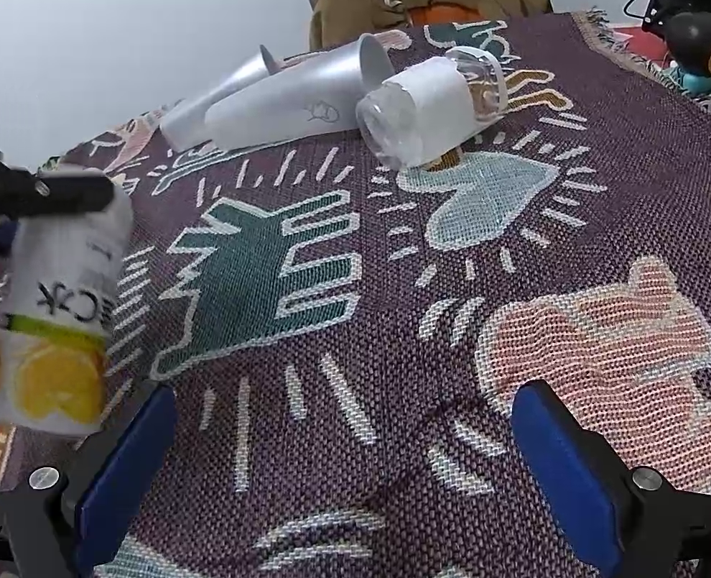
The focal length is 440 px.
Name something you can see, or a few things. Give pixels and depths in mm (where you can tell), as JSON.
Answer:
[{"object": "purple patterned cloth", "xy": [658, 200], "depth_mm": 209}, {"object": "figurine", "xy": [697, 49]}, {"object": "white label", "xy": [421, 111], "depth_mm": 270}]

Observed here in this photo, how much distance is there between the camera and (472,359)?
0.592 ft

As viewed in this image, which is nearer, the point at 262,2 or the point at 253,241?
the point at 253,241

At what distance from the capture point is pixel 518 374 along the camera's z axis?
0.173 m

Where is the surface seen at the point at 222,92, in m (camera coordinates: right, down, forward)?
(-0.146, -0.216, 0.440)

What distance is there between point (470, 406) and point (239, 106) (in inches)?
13.66

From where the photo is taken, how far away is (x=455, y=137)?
294mm

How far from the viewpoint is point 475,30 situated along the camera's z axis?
459mm

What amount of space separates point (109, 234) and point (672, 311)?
261 mm

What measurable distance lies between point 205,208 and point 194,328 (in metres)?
0.144

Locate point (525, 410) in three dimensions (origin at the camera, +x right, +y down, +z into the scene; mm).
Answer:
(44, 32, 107)

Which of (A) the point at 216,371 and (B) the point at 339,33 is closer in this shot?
(A) the point at 216,371

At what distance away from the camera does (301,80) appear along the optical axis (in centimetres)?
34.5

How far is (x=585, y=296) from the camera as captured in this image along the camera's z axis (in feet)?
0.585

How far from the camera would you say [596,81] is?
1.112ft

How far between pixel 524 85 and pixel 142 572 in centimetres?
46.0

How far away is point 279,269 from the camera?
0.267 meters

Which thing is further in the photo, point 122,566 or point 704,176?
point 704,176
